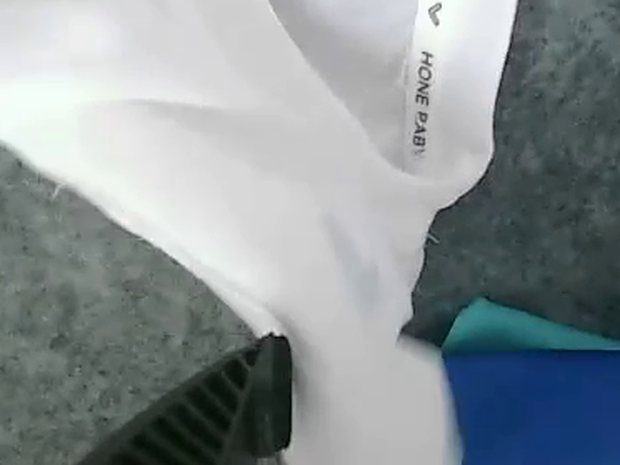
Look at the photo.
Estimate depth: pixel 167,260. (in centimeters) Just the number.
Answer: 21.9
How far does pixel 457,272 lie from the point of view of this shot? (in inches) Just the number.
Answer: 8.8
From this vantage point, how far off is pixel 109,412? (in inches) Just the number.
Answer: 9.3
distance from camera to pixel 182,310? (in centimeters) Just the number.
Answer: 22.5
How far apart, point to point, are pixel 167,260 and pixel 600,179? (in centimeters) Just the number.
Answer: 12.8
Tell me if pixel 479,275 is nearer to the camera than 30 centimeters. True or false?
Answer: True.
